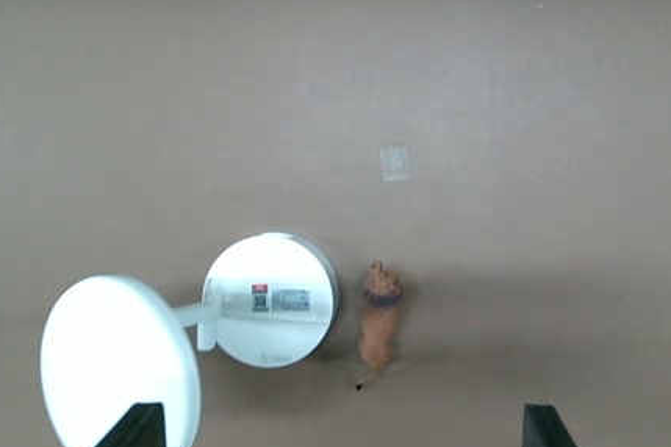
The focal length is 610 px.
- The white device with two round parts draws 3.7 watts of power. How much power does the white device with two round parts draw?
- The white device draws 3.7 watts.
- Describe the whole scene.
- A small brown toy animal with a dark band of mane around its neck lies on a plain brownish surface. To its left is a white device made of two round parts joined by an arm, one of them carrying a printed label. A small clear or whitish square patch is on the surface above them, and dark gripper tips show at the bottom edge.
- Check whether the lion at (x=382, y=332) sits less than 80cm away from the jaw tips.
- yes
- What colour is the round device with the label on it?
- White
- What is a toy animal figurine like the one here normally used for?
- It is normally used for play or as a decoration.
